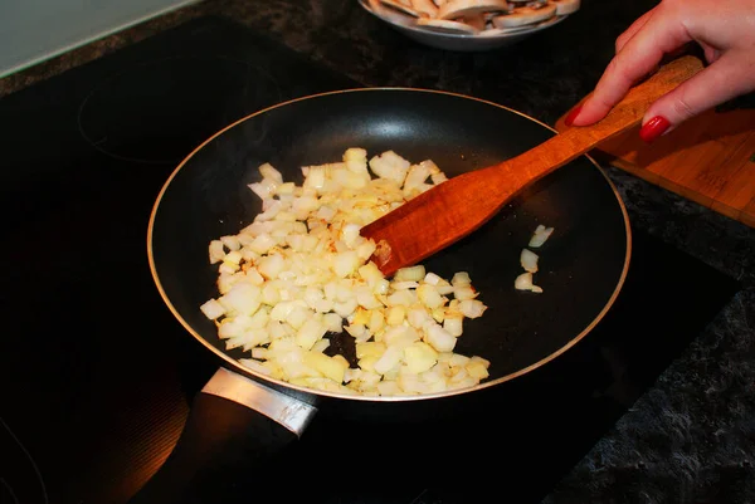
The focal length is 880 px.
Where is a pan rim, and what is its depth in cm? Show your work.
Pixel: (355, 396)
Edges: (147, 257), (627, 272)
Span in the image = sqrt((627 - 147)**2 + (272 - 257)**2) = 480 px
Physical span ~ 25.0 cm
Depth = focal length * physical span / span in the image = 880 * 25.0 / 480 = 45.8 cm
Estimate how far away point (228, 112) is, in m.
0.71
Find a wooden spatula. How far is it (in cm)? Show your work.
Pixel: (505, 179)
Edges: (374, 257), (701, 63)
Span in the image = sqrt((701 - 374)**2 + (257 - 63)**2) = 380 px
Physical span ~ 24.7 cm
Depth = focal length * physical span / span in the image = 880 * 24.7 / 380 = 57.2 cm
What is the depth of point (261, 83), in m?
0.73
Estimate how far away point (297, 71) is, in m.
0.75
